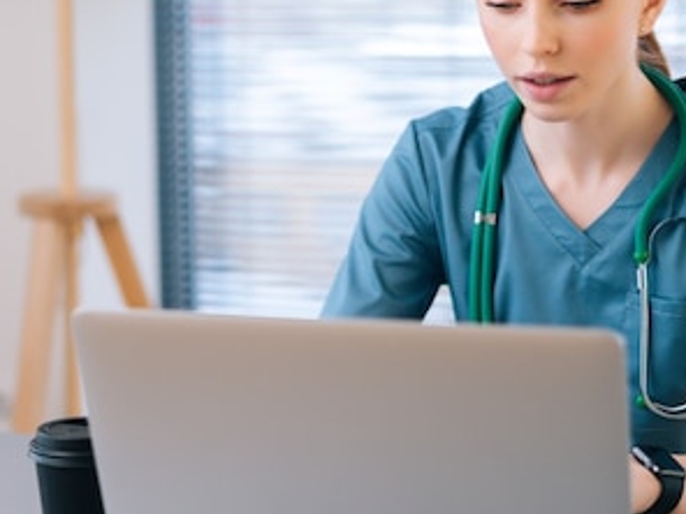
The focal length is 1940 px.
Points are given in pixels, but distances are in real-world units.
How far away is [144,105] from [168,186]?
151 millimetres

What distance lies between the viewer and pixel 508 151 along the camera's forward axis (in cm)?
188

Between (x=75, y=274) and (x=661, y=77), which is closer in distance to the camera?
(x=661, y=77)

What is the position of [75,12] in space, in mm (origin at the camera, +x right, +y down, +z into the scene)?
(-456, -416, 3273)

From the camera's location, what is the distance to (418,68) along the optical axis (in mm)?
3155

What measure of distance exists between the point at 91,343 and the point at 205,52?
2058mm

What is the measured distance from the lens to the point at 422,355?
1.21m

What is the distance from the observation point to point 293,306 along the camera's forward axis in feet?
10.8

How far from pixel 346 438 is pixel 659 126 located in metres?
0.69

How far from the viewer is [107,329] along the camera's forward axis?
4.19 feet

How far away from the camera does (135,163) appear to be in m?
3.30

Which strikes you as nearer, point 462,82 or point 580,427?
point 580,427

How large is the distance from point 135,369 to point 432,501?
21 cm

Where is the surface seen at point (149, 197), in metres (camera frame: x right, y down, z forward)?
(-0.33, -0.10, 3.31)

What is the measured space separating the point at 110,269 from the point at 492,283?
5.13 ft

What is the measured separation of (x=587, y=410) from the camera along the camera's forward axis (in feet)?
3.93

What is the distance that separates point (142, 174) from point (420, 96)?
51 cm

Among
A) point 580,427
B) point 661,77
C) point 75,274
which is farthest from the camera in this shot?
point 75,274

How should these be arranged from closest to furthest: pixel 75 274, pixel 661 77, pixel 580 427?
1. pixel 580 427
2. pixel 661 77
3. pixel 75 274

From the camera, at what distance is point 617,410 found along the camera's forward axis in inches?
47.0

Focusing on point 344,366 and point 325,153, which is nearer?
point 344,366

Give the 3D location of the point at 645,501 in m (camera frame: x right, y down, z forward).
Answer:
(0.23, 0.19, 1.50)

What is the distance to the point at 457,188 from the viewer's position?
1.91m
